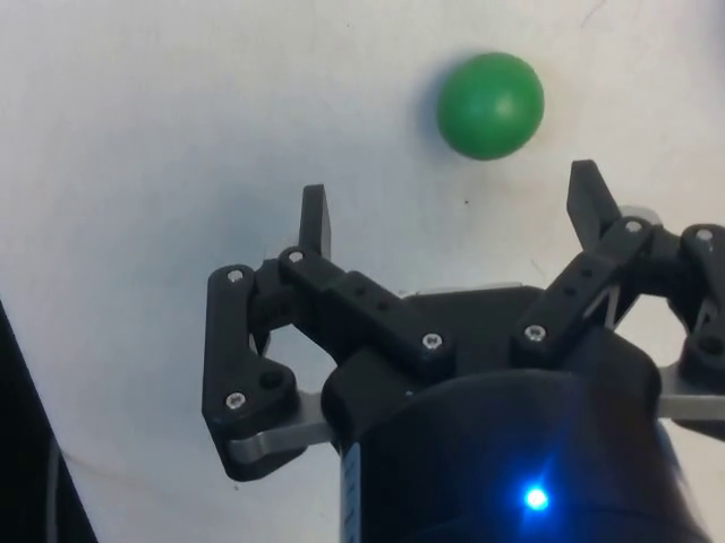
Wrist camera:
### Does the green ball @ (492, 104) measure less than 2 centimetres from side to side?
no

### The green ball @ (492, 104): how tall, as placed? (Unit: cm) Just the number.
4.0

